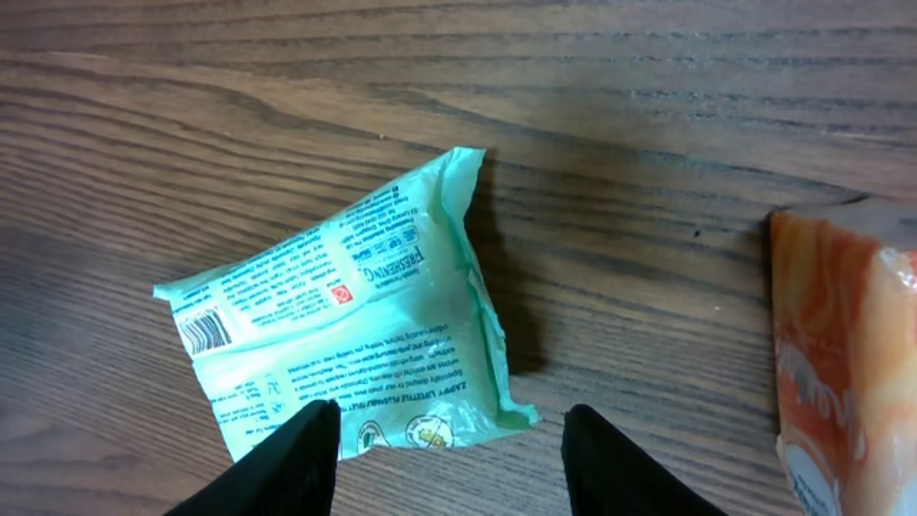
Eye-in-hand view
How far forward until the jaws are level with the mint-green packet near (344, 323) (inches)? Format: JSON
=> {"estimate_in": 1.6}
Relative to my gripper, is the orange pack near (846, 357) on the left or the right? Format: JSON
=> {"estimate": "right"}
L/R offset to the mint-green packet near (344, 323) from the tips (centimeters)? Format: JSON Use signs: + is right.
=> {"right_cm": -3.1}
